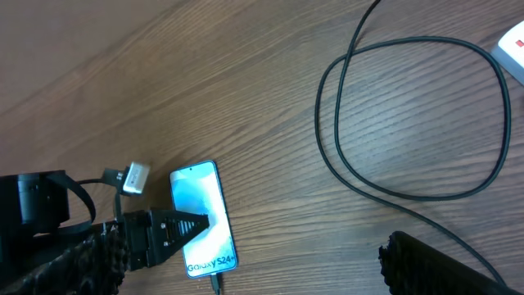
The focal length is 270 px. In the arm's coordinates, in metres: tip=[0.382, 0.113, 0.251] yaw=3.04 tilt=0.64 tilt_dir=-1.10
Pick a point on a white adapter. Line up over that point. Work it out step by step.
White adapter: at (508, 50)
Spot straight below the gripper: (337, 192)
Gap right in the picture ~ 0.169 m
Gap up in the picture ~ 0.146 m
Picture right, in the arm's axes = (cos(yaw), sin(yaw)) = (cos(3.04), sin(3.04)) = (-0.995, 0.101)
Picture up, in the arm's axes = (-sin(yaw), cos(yaw)) = (-0.101, -0.995)
Move = gap right * picture right + gap up * picture up = 0.169 * (-0.995, 0.101) + 0.146 * (-0.101, -0.995) = (-0.183, -0.128) m
New position = tip + move = (0.382, 0.113) + (-0.183, -0.128) = (0.199, -0.015) m
Length of the move = sqrt((-0.183)**2 + (-0.128)**2) = 0.223 m
Lined up already (within 0.02 m)? 0.223 >= 0.02, so no
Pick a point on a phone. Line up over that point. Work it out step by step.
Phone: at (210, 252)
Spot straight below the gripper: (337, 192)
Gap right in the picture ~ -0.180 m
Gap up in the picture ~ -0.094 m
Picture right, in the arm's axes = (cos(yaw), sin(yaw)) = (cos(3.04), sin(3.04)) = (-0.995, 0.101)
Picture up, in the arm's axes = (-sin(yaw), cos(yaw)) = (-0.101, -0.995)
Move = gap right * picture right + gap up * picture up = -0.180 * (-0.995, 0.101) + (-0.094) * (-0.101, -0.995) = (0.189, 0.075) m
New position = tip + move = (0.382, 0.113) + (0.189, 0.075) = (0.571, 0.188) m
Length of the move = sqrt(0.189**2 + 0.075**2) = 0.203 m
Lined up already (within 0.02 m)? 0.203 >= 0.02, so no
